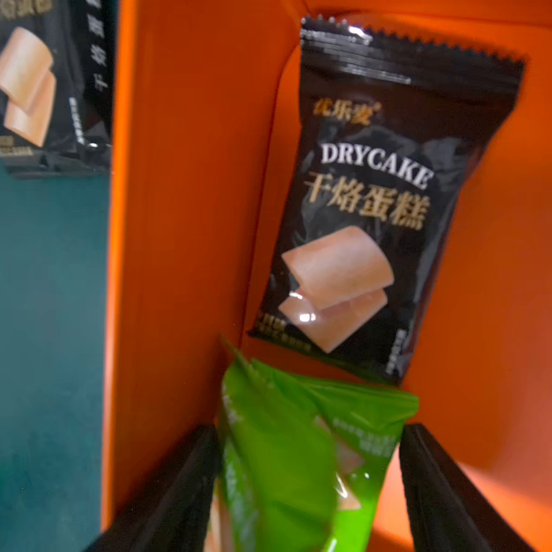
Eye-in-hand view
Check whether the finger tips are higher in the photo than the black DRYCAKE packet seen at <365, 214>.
no
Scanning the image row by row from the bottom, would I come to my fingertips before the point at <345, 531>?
no
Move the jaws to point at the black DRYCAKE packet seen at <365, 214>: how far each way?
0.7in right, 2.5in up
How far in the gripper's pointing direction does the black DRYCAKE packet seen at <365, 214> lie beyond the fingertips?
0.7in
